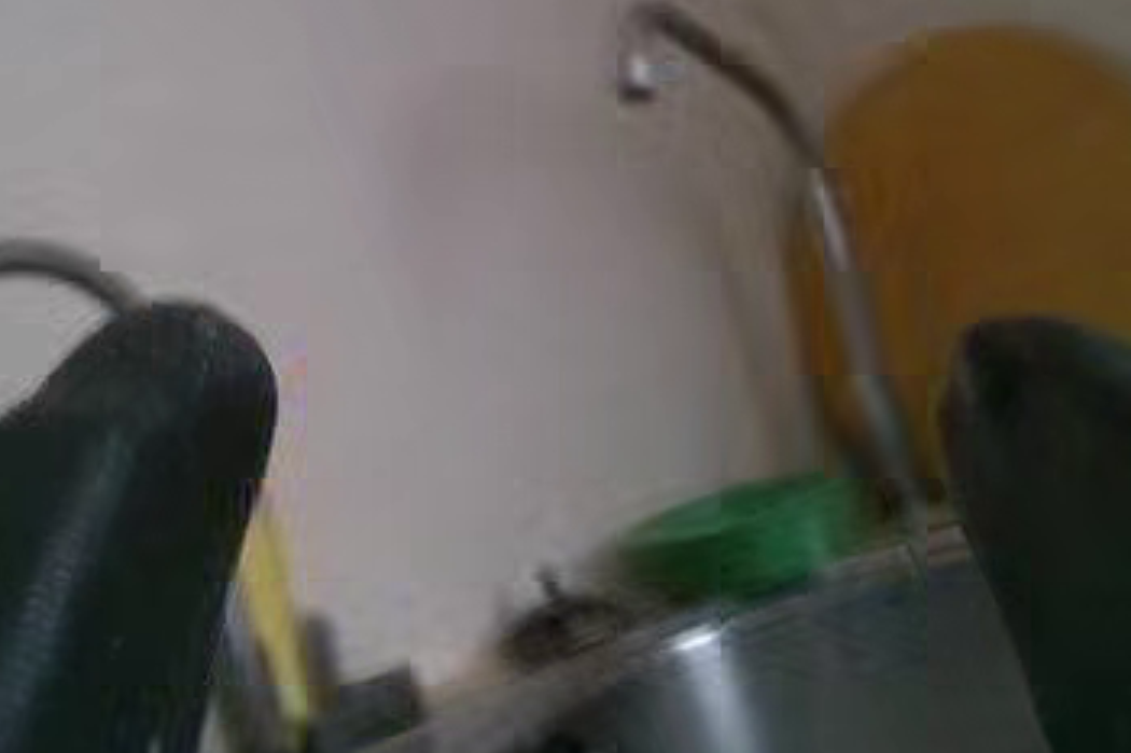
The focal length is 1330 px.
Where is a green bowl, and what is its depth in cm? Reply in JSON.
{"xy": [748, 541], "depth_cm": 71.8}
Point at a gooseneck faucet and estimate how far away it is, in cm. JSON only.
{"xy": [654, 24], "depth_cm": 73.2}
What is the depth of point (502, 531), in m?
0.775
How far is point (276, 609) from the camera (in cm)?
64.3
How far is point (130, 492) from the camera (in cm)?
7.3
